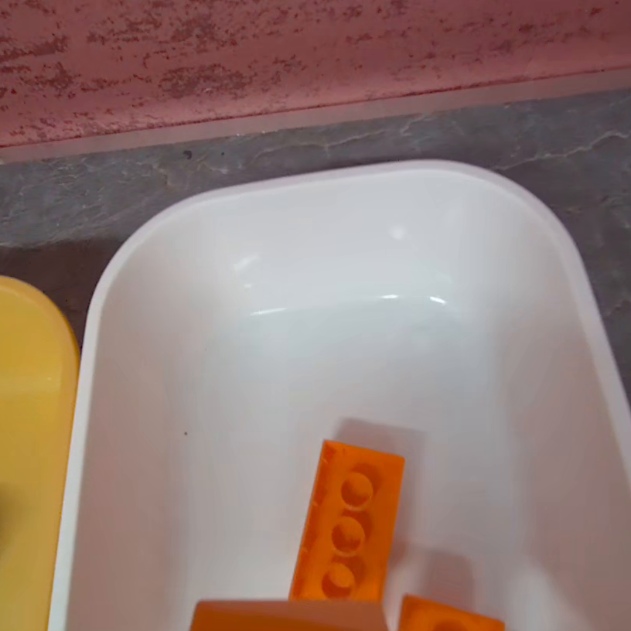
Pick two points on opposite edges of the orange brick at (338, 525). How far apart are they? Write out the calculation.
Actual span: about 3.1 cm
Endpoints: (306, 518), (392, 537)
Apparent span = sqrt((392 - 306)^2 + (537 - 518)^2) = 88 px
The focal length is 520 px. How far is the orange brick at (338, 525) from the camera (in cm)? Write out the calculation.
Depth = focal length * actual span / apparent span = 520 * 3.1 / 88 = 18.3 cm
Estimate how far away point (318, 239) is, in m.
0.208
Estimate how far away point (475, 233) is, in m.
0.193
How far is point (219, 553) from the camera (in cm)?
20.7
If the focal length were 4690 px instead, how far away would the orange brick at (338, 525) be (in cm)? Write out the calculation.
Depth = focal length * actual span / apparent span = 4690 * 3.1 / 88 = 165.2 cm
